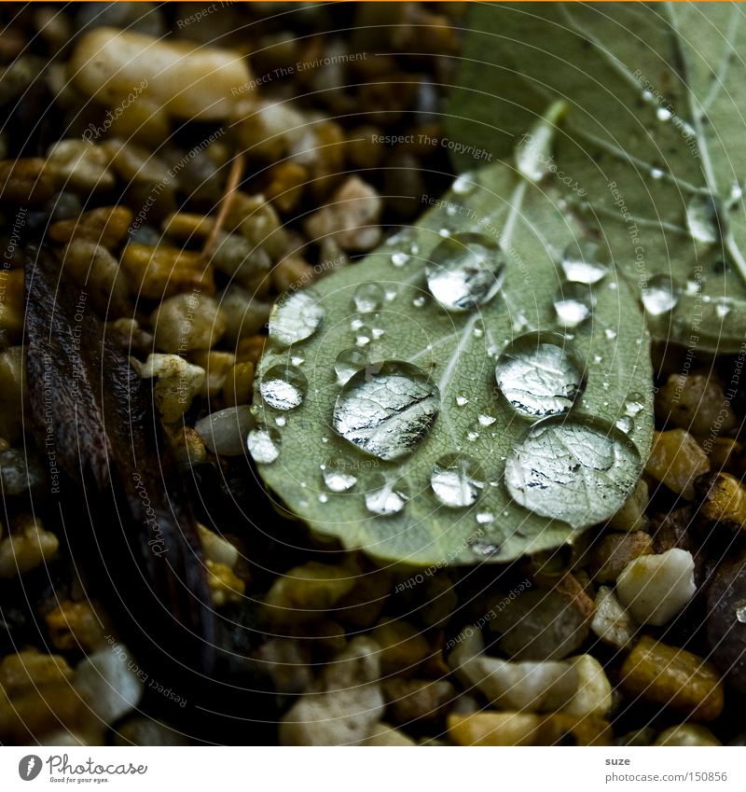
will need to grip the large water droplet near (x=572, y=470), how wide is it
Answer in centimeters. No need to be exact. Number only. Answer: 1
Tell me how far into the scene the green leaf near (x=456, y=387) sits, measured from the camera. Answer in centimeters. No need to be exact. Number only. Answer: 10
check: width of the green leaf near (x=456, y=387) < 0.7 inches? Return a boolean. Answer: False
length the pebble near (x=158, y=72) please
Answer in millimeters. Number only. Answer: 16
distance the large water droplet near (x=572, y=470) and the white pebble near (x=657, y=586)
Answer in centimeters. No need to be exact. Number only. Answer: 1
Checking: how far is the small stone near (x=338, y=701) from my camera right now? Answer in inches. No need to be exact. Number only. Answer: 3
